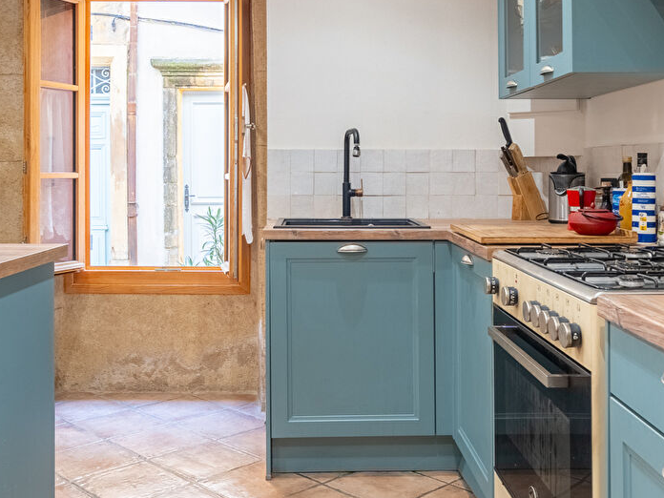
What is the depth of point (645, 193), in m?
2.34
